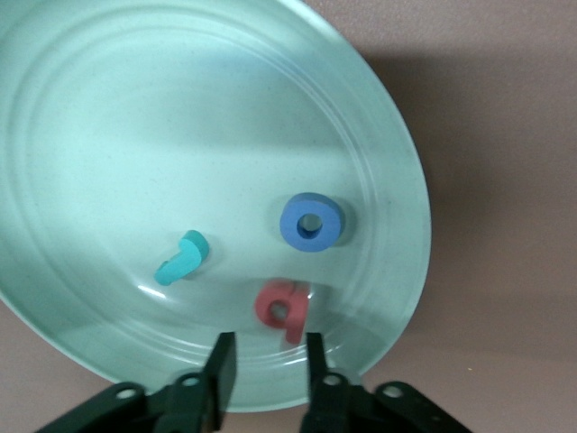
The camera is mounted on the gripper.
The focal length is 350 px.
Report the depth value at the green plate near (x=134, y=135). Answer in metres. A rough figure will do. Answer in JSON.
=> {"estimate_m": 0.14}
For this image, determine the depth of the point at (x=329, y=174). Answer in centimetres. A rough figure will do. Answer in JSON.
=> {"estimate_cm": 13}
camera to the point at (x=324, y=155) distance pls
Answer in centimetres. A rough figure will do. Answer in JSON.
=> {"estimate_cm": 13}
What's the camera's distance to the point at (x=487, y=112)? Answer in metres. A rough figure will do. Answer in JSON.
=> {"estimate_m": 0.12}
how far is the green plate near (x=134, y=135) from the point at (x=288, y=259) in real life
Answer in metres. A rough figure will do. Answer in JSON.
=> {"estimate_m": 0.08}
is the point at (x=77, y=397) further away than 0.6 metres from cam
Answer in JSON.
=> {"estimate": false}
